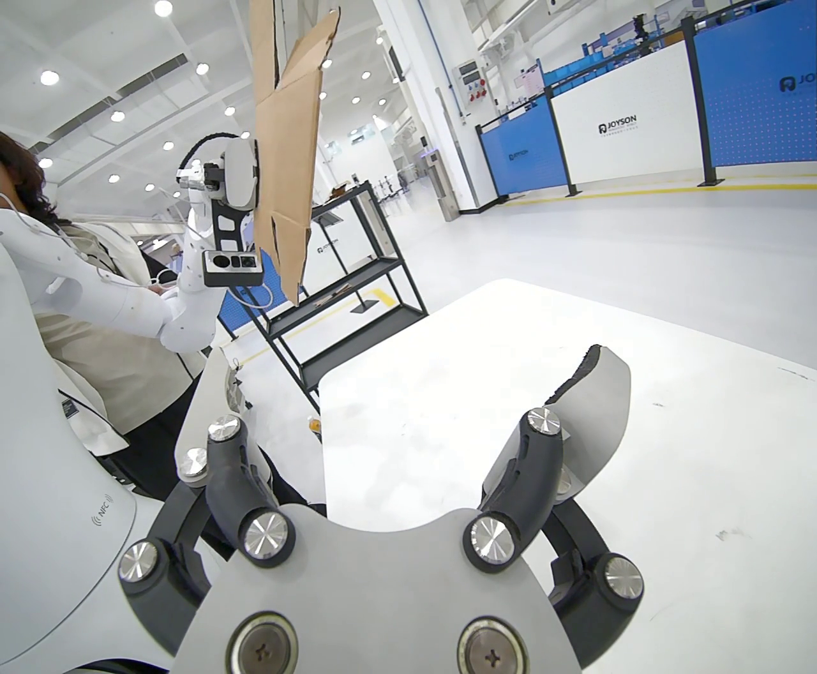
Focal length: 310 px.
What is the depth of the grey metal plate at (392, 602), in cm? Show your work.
Actual size ≈ 5.8 cm
Edge pixels: (210, 589), (542, 589)
Apparent size = 542 − 210 = 332 px
Depth = focal length × actual size / apparent size = 310 × 5.8 / 332 = 5.4 cm
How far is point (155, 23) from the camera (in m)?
2.628
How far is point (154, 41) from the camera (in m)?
2.793
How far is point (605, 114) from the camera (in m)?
2.604
